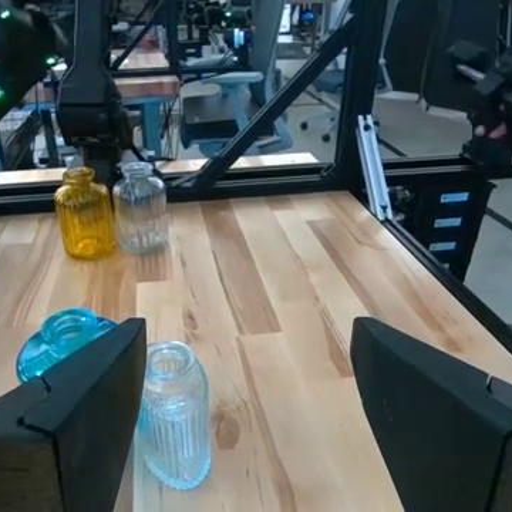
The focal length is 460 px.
Would a camera move just long enough to touch the amber vase near (83, 196) be too short to touch the toppled teal vase near (73, 327)?
Answer: no
If the camera moved only as far as the amber vase near (83, 196) is away, would it still fall short of the toppled teal vase near (73, 327)?
Answer: no
In OpenGL-style texture coordinates with v = 0 at the bottom of the image, which has the smaller v, the amber vase near (83, 196) or the toppled teal vase near (73, 327)?
Answer: the toppled teal vase
